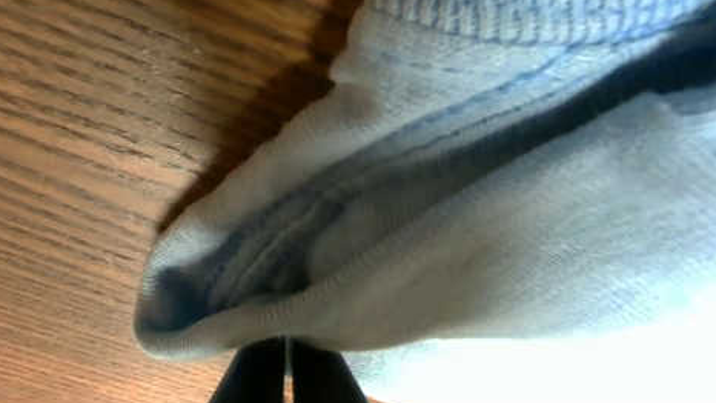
Figure out the three-component gripper-frame offset to the gray garment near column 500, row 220.
Answer:
The fingertips need to go 1.3 inches right, 1.2 inches up and 0.3 inches back.
